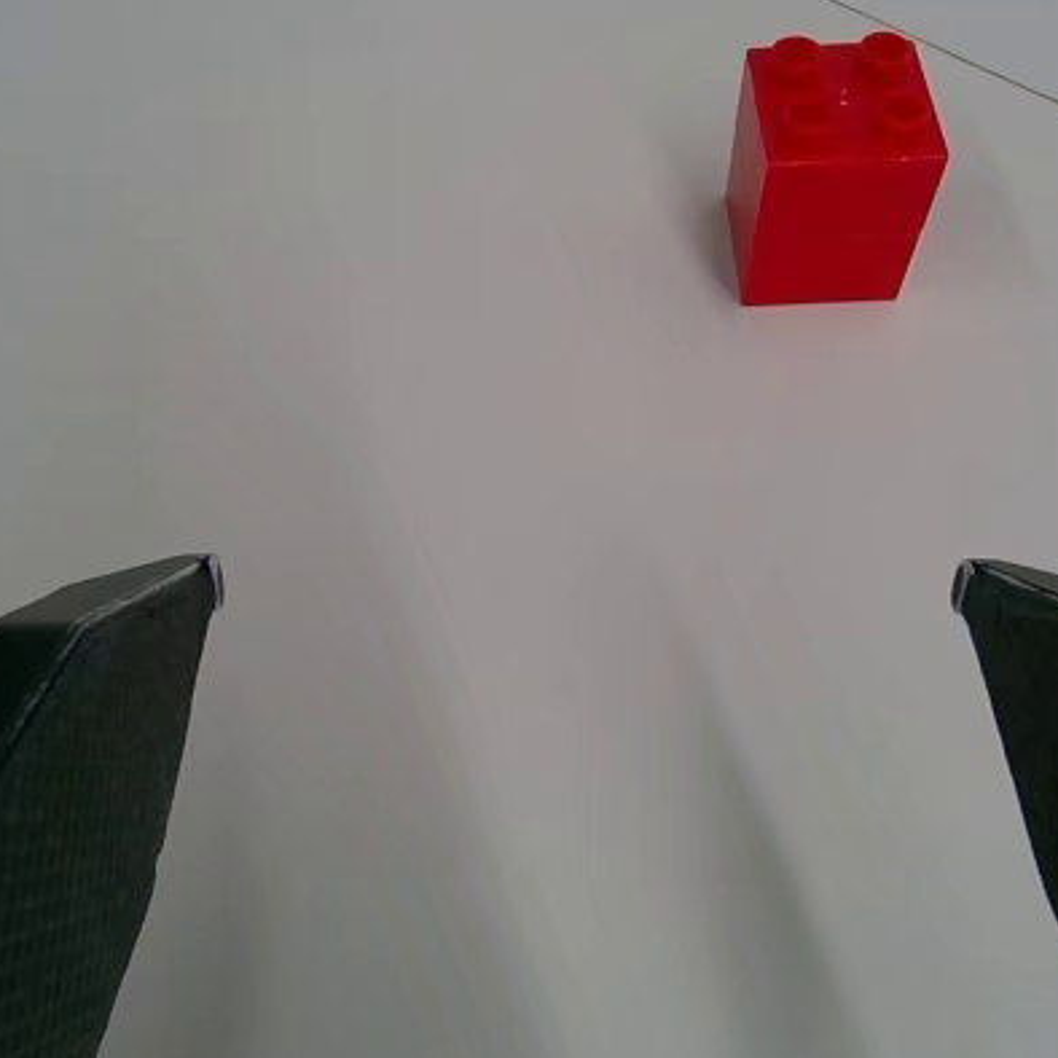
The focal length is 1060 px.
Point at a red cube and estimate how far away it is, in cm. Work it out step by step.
Pixel: (841, 140)
Edge pixels: (837, 44), (837, 299)
Span in pixels = 299 − 44 = 255 px
Real span ≈ 4.7 cm
Depth = focal length × real span ÷ span in pixels = 1060 × 4.7 ÷ 255 = 19.5 cm
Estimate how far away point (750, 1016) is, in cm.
13.9
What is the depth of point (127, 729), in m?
0.080
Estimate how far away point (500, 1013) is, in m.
0.141
